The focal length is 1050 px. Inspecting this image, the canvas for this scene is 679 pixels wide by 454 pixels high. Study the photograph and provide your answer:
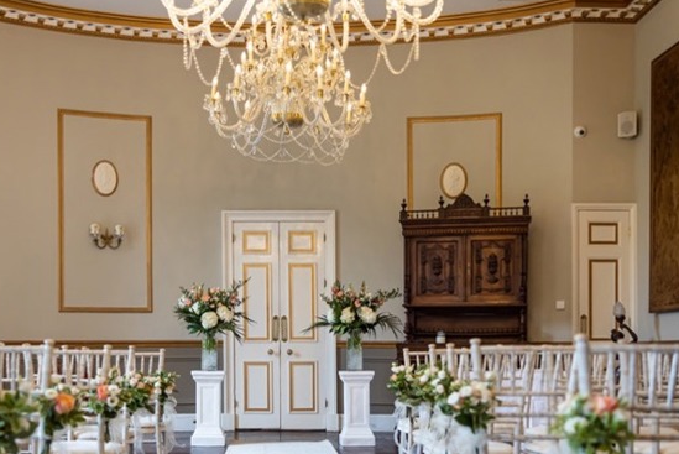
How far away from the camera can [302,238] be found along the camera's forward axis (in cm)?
1189

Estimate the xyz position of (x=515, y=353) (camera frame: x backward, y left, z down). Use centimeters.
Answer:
(-564, -93, 67)

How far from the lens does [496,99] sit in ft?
38.1

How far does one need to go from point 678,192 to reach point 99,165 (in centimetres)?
599

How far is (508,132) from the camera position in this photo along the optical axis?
37.8 ft

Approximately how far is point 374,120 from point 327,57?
4.01 meters

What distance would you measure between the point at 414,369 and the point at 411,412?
0.33 m

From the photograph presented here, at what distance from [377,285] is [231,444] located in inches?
103

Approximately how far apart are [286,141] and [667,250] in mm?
4241

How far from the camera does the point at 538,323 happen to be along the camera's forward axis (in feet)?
36.9

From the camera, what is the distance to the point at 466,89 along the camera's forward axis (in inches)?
461

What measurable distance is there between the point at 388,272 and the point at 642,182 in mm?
2858

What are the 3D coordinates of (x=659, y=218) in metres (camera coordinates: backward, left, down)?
(-10.63, -3.17, -0.09)

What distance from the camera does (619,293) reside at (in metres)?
11.3

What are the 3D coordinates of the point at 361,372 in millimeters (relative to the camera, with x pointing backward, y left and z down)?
(-10154, -212, 1406)

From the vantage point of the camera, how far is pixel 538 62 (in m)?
11.4

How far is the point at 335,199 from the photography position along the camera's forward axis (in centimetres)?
1187

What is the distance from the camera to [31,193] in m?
11.0
